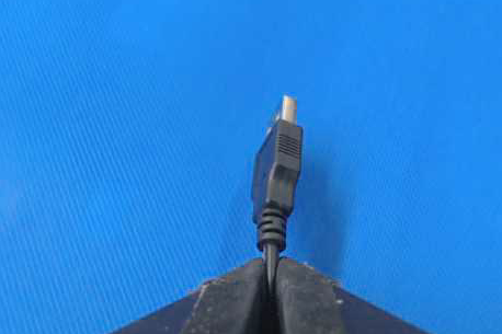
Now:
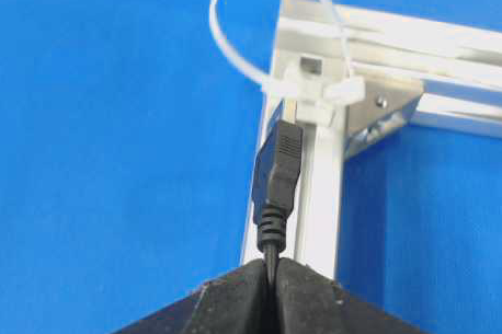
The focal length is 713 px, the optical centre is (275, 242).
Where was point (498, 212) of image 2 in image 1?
out of view
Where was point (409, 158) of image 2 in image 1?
out of view
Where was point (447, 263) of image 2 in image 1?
out of view
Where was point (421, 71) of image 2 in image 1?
out of view
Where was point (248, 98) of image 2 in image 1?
out of view
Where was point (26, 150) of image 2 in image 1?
[427, 58]
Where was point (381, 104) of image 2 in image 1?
out of view
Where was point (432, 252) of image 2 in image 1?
out of view
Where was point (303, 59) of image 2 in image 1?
out of view
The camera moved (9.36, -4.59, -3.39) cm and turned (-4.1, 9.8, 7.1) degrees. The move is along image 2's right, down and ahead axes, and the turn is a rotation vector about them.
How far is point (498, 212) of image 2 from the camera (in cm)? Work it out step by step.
Same point in image 1: out of view, so can't triangulate
Depth by eye ≈ 27.7 cm
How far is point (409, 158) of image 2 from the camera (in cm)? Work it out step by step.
Same point in image 1: out of view, so can't triangulate
Depth by eye ≈ 28.4 cm
